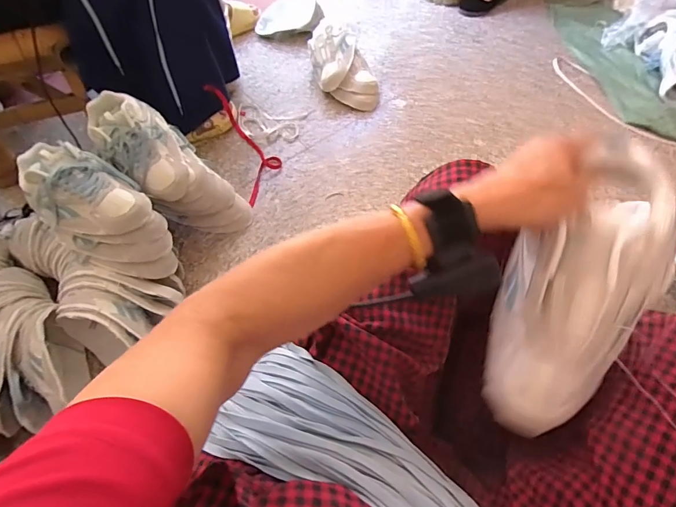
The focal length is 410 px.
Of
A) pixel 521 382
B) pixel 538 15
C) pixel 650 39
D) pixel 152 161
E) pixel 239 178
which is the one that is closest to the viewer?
pixel 521 382

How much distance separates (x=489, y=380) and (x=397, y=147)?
788mm

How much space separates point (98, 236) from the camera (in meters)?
0.698

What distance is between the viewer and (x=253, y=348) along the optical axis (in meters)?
0.265

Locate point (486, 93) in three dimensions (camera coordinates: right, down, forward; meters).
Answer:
(0.440, -0.475, 1.208)

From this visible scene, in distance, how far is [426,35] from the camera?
134.0 centimetres

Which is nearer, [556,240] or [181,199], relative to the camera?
[556,240]

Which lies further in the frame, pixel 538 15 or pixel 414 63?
pixel 538 15

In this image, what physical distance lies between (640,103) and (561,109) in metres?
0.205

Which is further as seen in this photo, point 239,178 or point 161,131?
point 239,178

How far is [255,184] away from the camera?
1.006 meters

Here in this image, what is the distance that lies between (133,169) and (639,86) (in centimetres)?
136.6

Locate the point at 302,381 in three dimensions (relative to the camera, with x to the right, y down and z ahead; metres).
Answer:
(-0.032, 0.116, 0.366)

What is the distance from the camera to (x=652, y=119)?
3.589ft

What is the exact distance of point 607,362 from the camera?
353 millimetres

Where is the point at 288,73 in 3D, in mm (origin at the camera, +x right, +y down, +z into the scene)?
(-151, -547, 1236)

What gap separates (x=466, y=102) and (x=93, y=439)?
4.020ft

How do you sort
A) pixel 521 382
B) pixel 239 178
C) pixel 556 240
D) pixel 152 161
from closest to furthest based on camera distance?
pixel 556 240 < pixel 521 382 < pixel 152 161 < pixel 239 178

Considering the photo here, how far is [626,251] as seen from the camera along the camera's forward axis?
0.302m

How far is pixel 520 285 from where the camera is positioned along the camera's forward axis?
37.6 cm

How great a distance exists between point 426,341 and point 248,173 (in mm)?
765

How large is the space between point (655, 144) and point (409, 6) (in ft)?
2.957

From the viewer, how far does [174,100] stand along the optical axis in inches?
38.04
